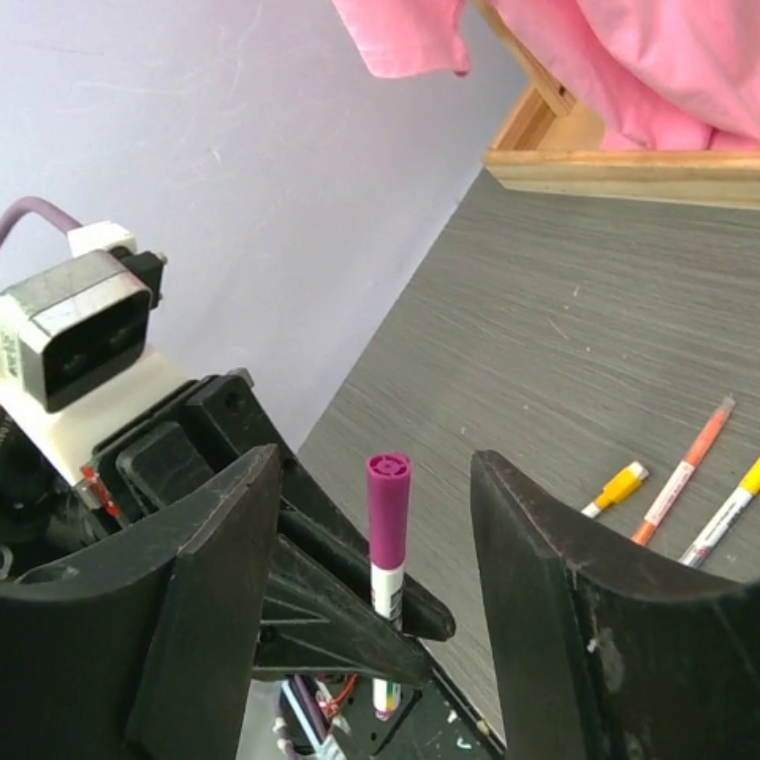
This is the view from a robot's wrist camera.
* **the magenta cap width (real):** 1.1 centimetres
